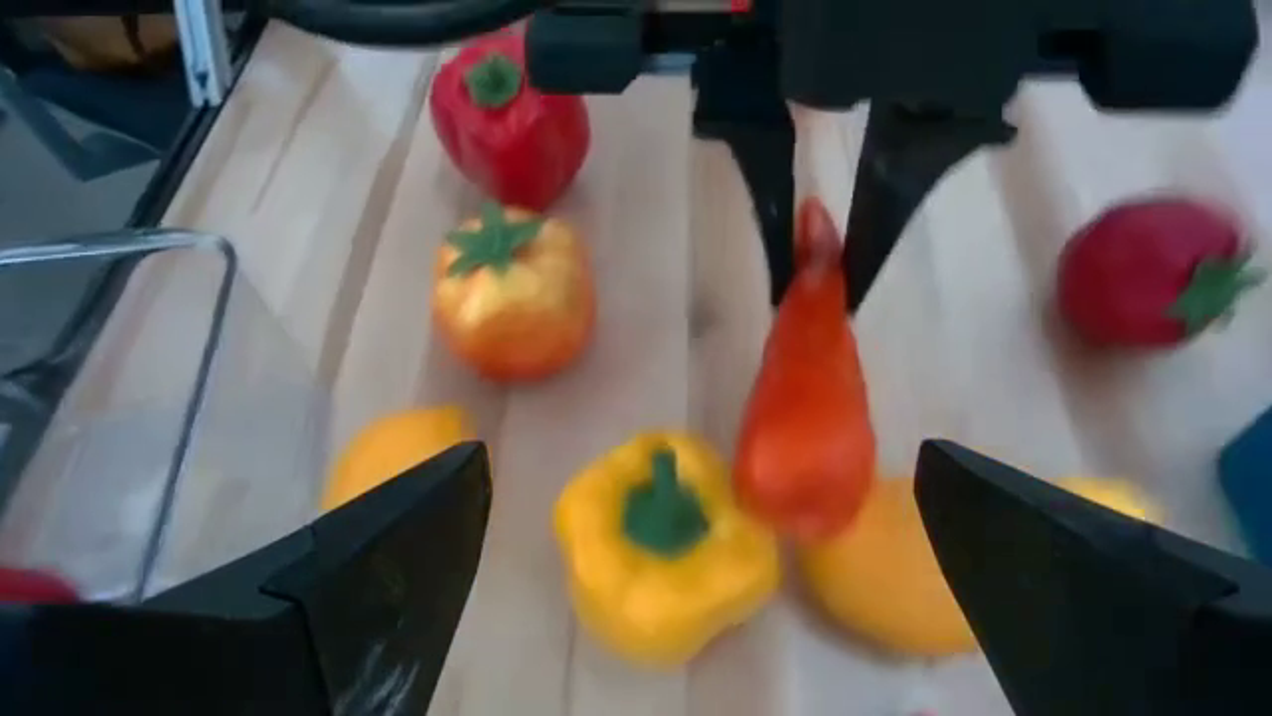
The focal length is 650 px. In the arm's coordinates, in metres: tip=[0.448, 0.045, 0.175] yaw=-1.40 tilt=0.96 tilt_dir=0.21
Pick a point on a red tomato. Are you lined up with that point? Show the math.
Red tomato: at (1159, 275)
Going straight down, the gripper lands at: (701, 618)
Offset right in the image ≈ 0.196 m
Offset up in the image ≈ 0.134 m
Image right, in the arm's axes = (cos(yaw), sin(yaw)) = (cos(-1.40), sin(-1.40)) = (0.170, -0.985)
Image up, in the arm's axes = (-sin(yaw), cos(yaw)) = (0.985, 0.170)
Move = offset right × image right + offset up × image up = 0.196 × (0.170, -0.985) + 0.134 × (0.985, 0.170) = (0.165, -0.170) m
New position = tip + move = (0.448, 0.045) + (0.165, -0.170) = (0.613, -0.125) m
Length of the move = √(0.165² + (-0.170)²) = 0.237 m
Lined up (within 0.02 m)? 0.237 ≥ 0.02, so no
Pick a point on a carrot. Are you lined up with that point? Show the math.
Carrot: at (805, 440)
Going straight down, the gripper lands at: (701, 618)
Offset right in the image ≈ 0.028 m
Offset up in the image ≈ 0.034 m
Image right, in the arm's axes = (cos(yaw), sin(yaw)) = (cos(-1.40), sin(-1.40)) = (0.170, -0.985)
Image up, in the arm's axes = (-sin(yaw), cos(yaw)) = (0.985, 0.170)
Move = offset right × image right + offset up × image up = 0.028 × (0.170, -0.985) + 0.034 × (0.985, 0.170) = (0.038, -0.022) m
New position = tip + move = (0.448, 0.045) + (0.038, -0.022) = (0.486, 0.023) m
Length of the move = √(0.038² + (-0.022)²) = 0.044 m
Lined up (within 0.02 m)? 0.044 ≥ 0.02, so no
